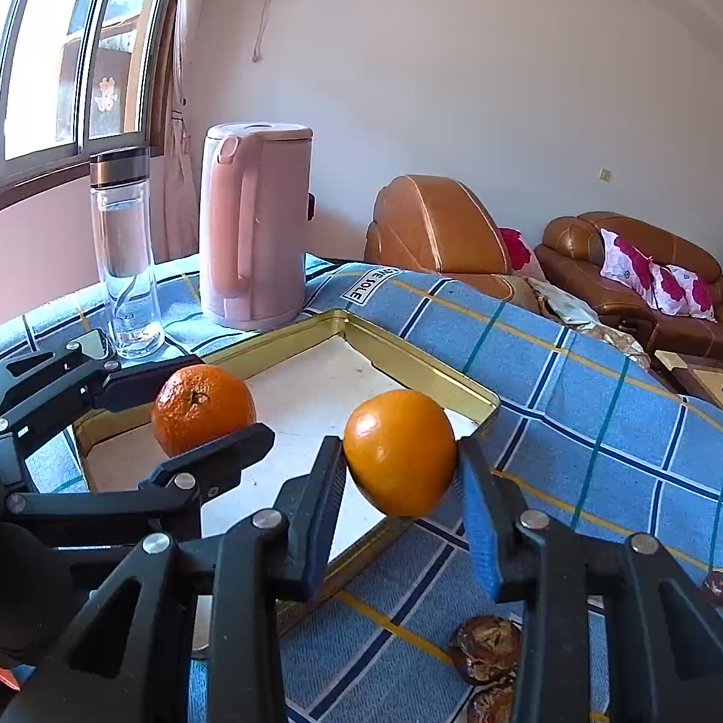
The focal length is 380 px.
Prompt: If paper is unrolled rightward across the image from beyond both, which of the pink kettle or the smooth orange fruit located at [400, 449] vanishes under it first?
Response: the pink kettle

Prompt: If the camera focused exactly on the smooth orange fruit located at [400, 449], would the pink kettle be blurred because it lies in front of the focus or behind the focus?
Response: behind the focus

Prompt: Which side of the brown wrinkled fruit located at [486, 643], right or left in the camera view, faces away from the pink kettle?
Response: right

